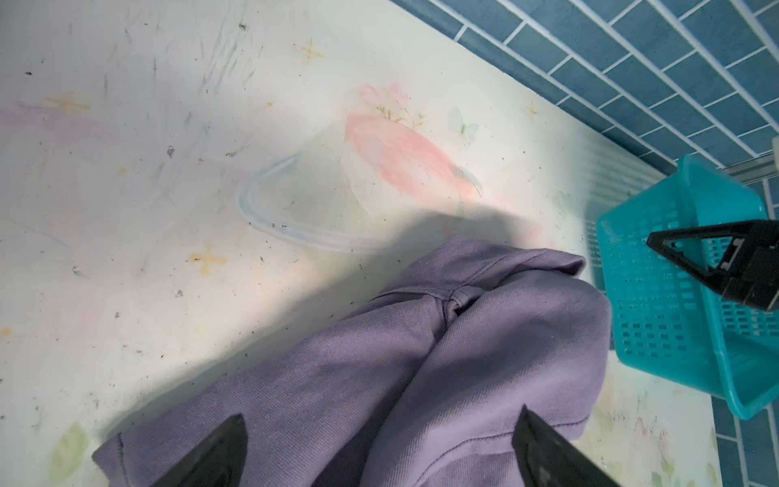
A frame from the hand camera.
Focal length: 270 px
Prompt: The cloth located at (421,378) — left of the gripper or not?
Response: no

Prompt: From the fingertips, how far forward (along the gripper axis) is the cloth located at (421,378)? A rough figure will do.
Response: Something like 7 cm.

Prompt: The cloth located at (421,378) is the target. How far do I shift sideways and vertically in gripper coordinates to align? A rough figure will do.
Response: The gripper should go 3 cm right and 7 cm down.

